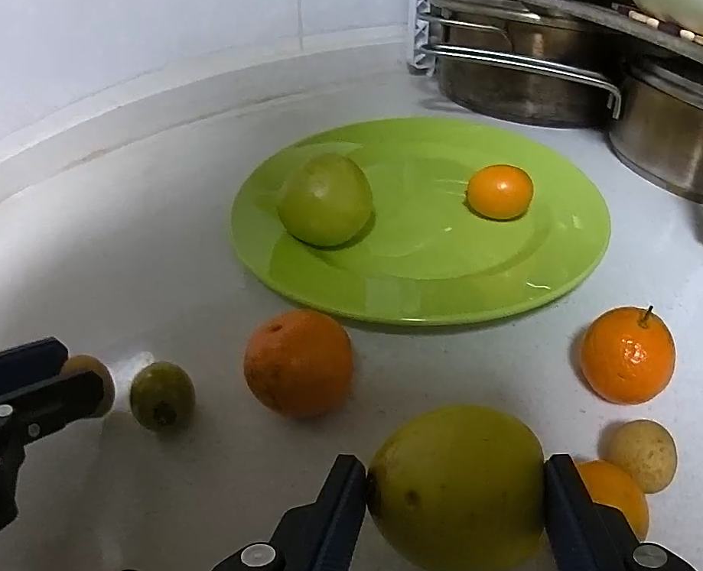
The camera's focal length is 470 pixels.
- Please tell me the depth of the big yellow-green fruit at pixel x=459, y=488 as seen from the camera. (in metres) Answer in a sentence.
- The camera is 0.097 m from the big yellow-green fruit at pixel x=459, y=488.
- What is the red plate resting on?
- The plate is actually green, and it rests on a white surface.
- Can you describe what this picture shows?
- A black gripper holds a large yellow-green fruit over a pale counter where other round fruits lie around a plate, with metal pots in the back corner.
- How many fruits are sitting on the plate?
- Two fruits.
